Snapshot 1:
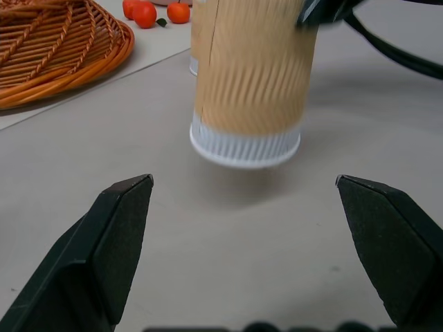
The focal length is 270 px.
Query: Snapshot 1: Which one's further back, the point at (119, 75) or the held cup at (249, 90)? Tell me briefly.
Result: Farther: the point at (119, 75)
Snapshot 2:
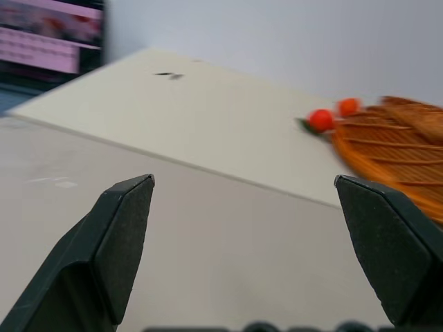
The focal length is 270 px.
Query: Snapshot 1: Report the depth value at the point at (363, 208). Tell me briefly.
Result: About 8.7 centimetres.
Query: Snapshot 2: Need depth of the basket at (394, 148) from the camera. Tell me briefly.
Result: Maybe 32.3 centimetres.
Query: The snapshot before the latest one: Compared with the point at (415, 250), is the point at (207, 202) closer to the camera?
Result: no
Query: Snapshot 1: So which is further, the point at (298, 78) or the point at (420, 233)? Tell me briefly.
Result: My answer is the point at (298, 78).
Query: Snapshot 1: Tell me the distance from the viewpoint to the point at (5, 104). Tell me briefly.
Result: I'd say 27.3 centimetres.
